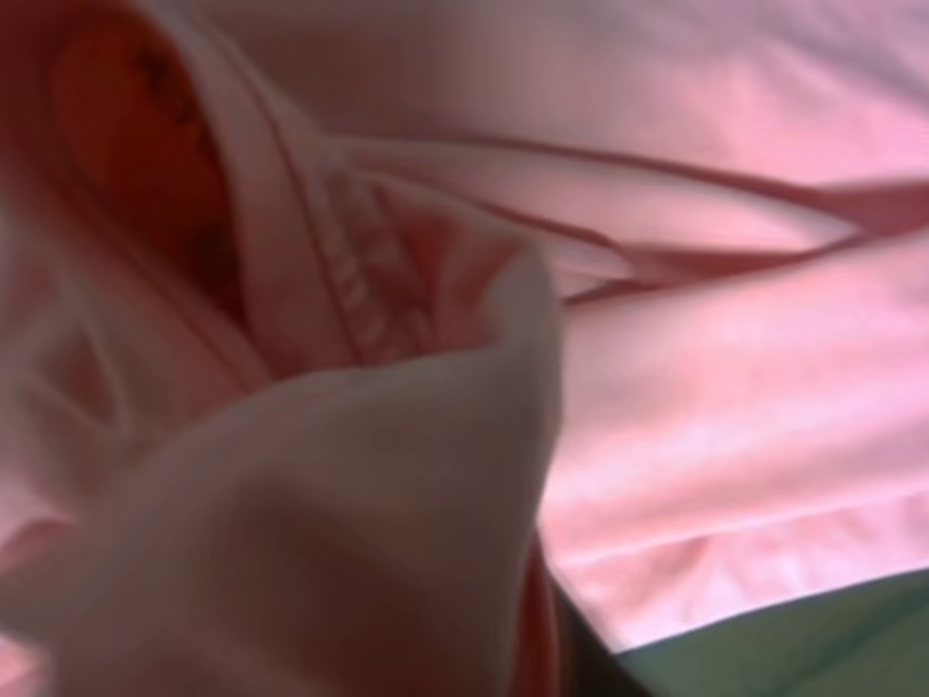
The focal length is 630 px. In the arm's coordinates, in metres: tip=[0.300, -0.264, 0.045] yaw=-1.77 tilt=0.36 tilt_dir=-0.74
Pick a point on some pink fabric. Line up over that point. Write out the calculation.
Pink fabric: pixel (765, 186)
Going straight down, the gripper lands at: (385, 483)
Offset right in the picture ≈ 0.080 m
Offset up in the picture ≈ 0.063 m
Picture right, in the arm's axes = (cos(yaw), sin(yaw)) = (cos(-1.77), sin(-1.77)) = (-0.198, -0.980)
Picture up, in the arm's axes = (-sin(yaw), cos(yaw)) = (0.980, -0.198)
Move = offset right × picture right + offset up × picture up = 0.080 × (-0.198, -0.980) + 0.063 × (0.980, -0.198) = (0.046, -0.091) m
Target = tip + move = (0.300, -0.264) + (0.046, -0.091) = (0.346, -0.355) m
Length of the move = √(0.046² + (-0.091)²) = 0.102 m
Lined up to begin with (within 0.02 m)? 0.102 ≥ 0.02, so no
